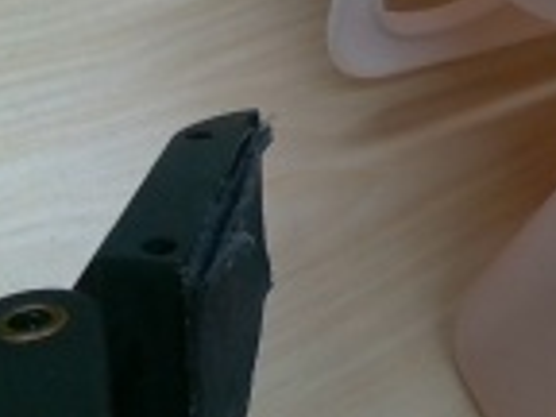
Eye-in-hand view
(1) Which is at a greater distance from the camera, the surface at (140, 403) or the surface at (488, 260)?
Solution: I think the surface at (488, 260).
(2) Depth estimate for the surface at (152, 287), please.
Solution: Close to 7.4 centimetres.
(3) What is the Euclidean distance between the surface at (488, 260) and the surface at (137, 125)?
Solution: ~11.5 centimetres
(4) Which object lies further away from the lens, the surface at (75, 117) or the surface at (9, 357)?
Solution: I'd go with the surface at (75, 117).
(5) How far does the surface at (137, 125) lie from the point of view of this shot?
Solution: Somewhere near 25.8 centimetres.
(6) How far is the surface at (484, 156) from me, looking through this camera?
Solution: Around 27.8 centimetres.
